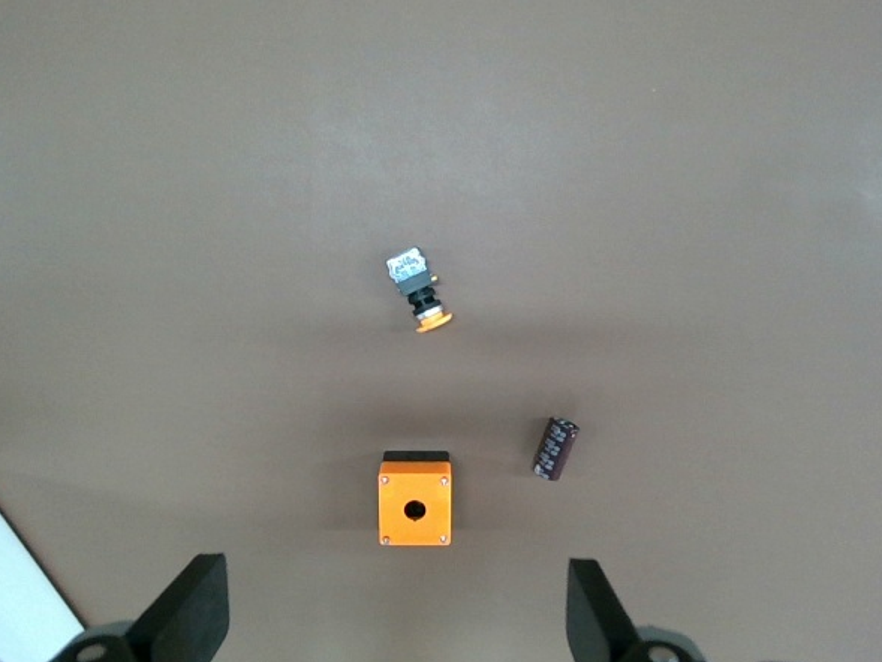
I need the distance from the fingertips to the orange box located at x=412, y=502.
about 43.2 centimeters
